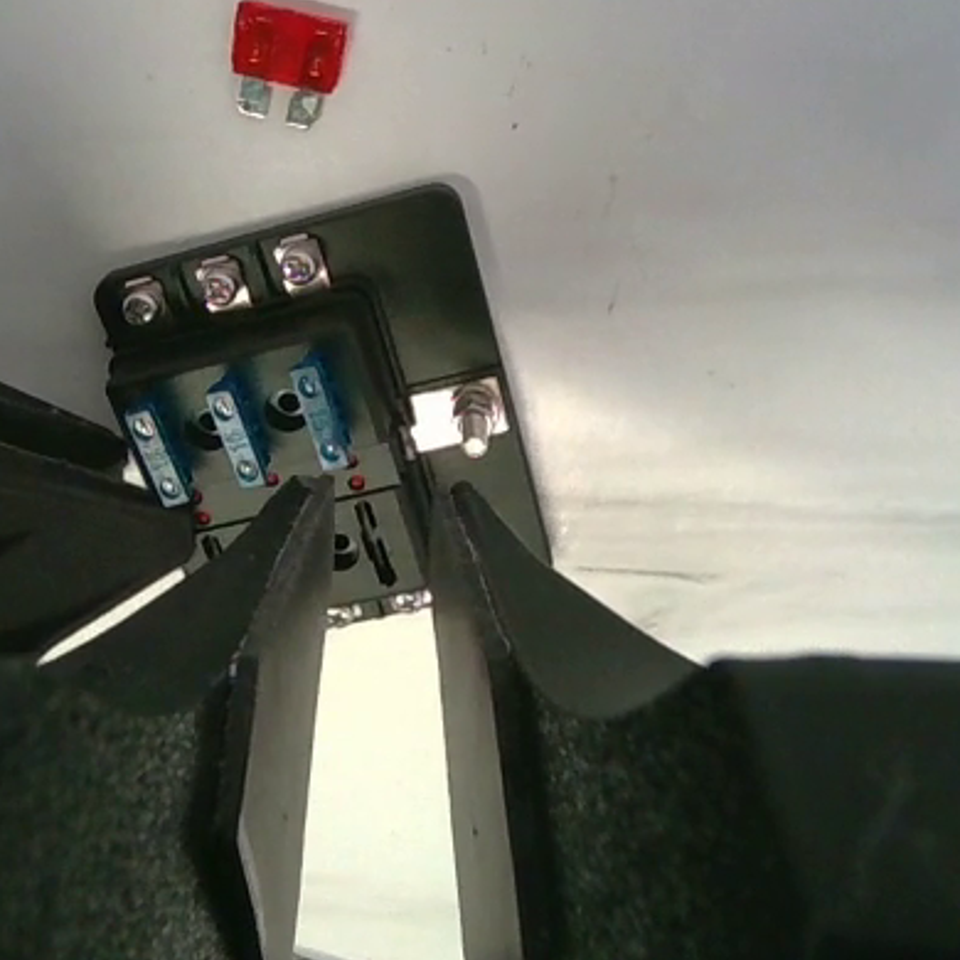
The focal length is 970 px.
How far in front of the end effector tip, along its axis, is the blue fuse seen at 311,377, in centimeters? roughly 2.4 cm
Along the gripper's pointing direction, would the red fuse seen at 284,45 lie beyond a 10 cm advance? nope
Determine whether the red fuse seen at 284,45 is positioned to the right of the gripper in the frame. nope
